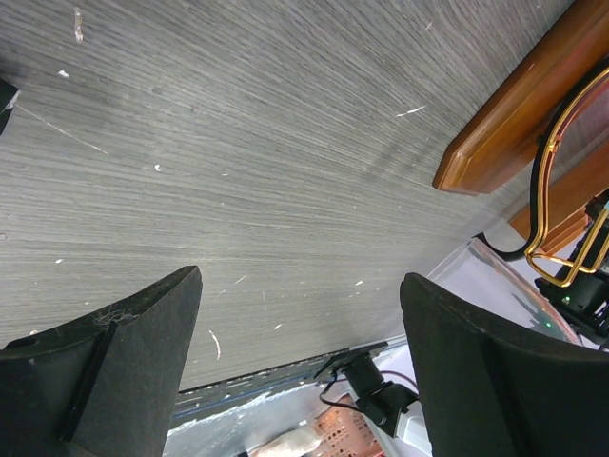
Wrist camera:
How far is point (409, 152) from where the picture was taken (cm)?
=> 27.5 centimetres
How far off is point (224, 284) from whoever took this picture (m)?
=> 0.287 metres
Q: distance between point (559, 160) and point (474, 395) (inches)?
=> 19.1 inches
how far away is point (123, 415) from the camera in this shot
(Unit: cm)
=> 8.7 centimetres
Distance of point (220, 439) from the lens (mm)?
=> 691 millimetres
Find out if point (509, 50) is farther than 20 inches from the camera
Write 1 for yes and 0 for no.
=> 0
